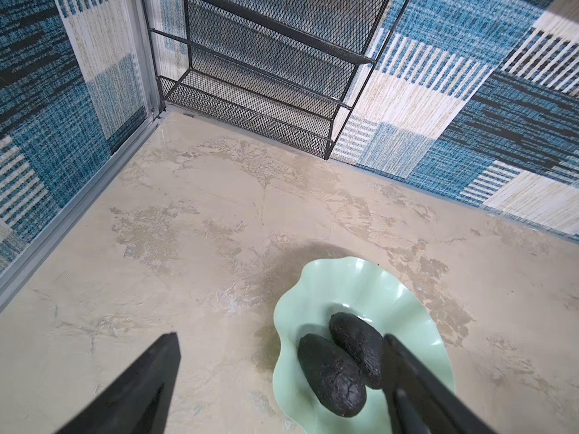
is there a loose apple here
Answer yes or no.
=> No.
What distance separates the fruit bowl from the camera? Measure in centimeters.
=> The distance between the camera and the fruit bowl comes out to 34.9 centimetres.
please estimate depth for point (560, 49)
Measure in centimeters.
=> From the viewpoint of this photo, point (560, 49) is 40.6 centimetres away.
